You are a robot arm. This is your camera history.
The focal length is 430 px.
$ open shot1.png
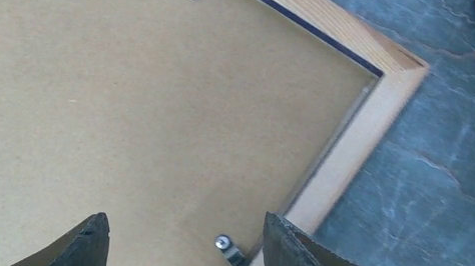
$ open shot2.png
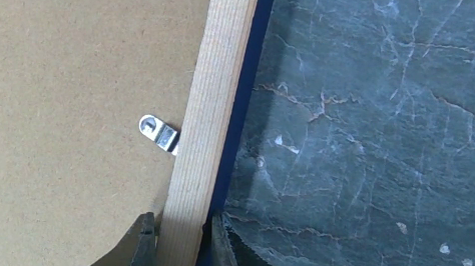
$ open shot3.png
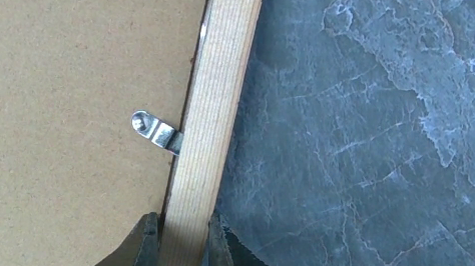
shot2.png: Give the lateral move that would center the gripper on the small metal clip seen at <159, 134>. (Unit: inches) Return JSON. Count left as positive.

{"left_in": 0.3}

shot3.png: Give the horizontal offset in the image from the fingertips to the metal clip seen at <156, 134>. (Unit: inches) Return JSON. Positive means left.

{"left_in": 0.4}

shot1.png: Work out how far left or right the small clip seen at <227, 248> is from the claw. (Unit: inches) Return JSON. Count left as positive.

{"left_in": -0.8}

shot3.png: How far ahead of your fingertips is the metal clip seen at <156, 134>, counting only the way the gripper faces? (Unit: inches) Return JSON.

{"result_in": 1.0}

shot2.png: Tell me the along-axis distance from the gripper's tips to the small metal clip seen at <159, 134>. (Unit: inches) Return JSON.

{"result_in": 1.0}

